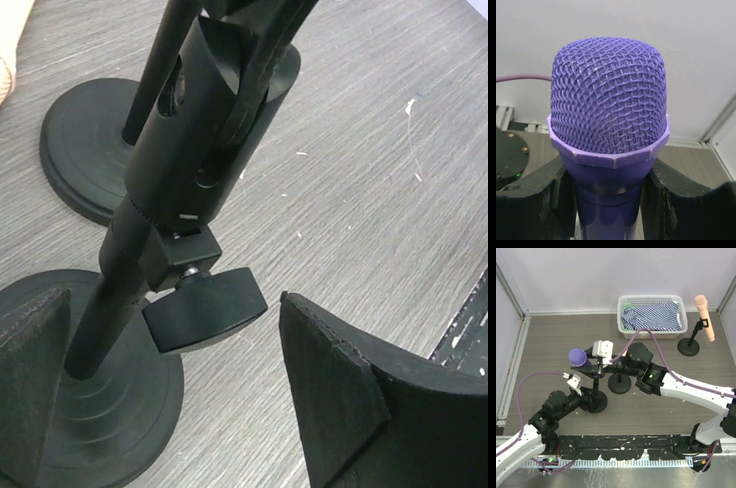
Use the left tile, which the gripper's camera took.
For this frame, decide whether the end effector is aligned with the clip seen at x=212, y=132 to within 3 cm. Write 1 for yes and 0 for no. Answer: 0
